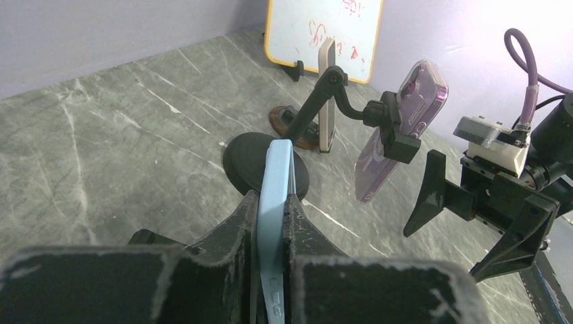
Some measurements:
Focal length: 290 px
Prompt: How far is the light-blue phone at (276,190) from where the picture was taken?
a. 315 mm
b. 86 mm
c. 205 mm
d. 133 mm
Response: d

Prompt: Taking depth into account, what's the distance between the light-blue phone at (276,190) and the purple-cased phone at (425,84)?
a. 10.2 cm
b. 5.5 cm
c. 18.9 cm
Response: c

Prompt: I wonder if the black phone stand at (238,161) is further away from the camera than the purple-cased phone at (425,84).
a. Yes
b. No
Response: a

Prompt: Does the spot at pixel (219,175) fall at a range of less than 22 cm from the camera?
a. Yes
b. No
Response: b

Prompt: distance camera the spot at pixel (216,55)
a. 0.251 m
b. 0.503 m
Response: b

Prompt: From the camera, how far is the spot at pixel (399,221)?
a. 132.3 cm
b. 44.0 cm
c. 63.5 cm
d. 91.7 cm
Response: b

